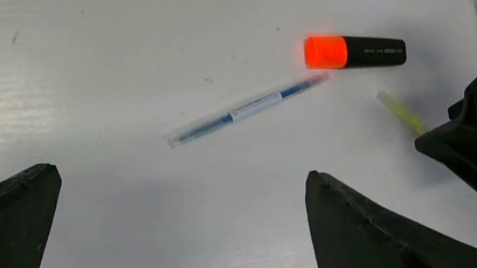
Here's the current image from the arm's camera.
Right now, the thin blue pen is 22.8 cm from the gripper tips.
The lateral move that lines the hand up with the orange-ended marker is 14.0 cm to the right.
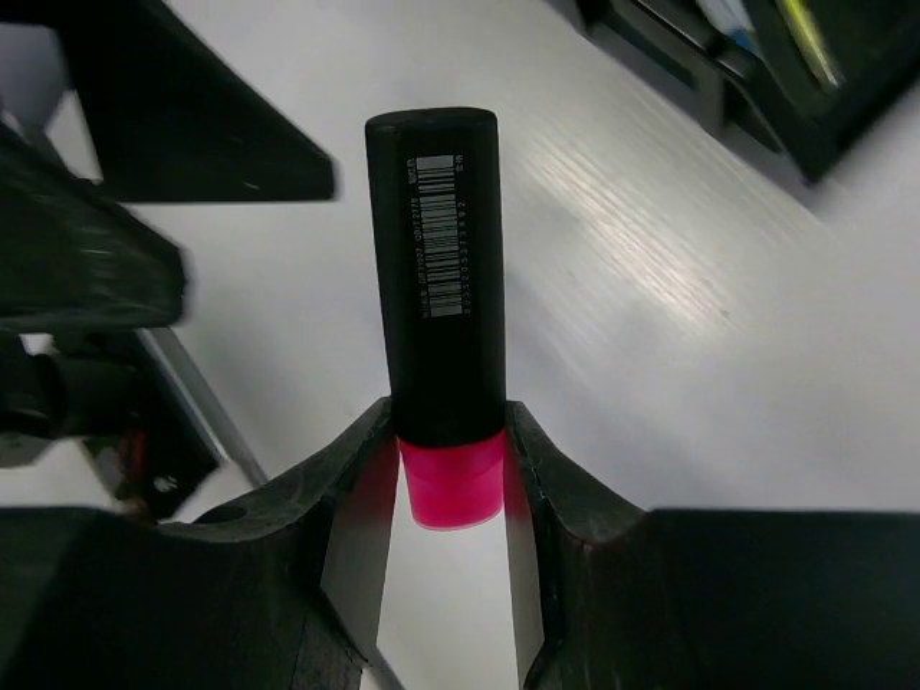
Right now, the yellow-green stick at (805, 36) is 24.3 cm from the gripper tips.
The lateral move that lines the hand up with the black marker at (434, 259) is 0.2 cm to the left.
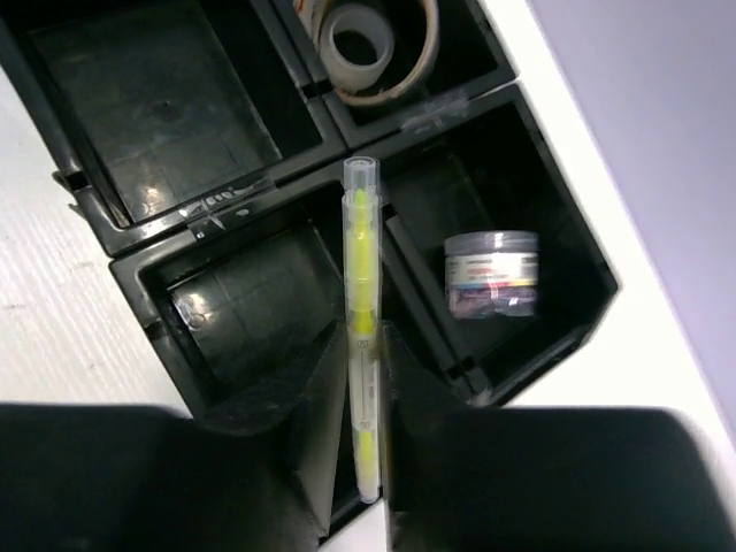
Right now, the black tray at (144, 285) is 10.4 cm from the gripper tips.
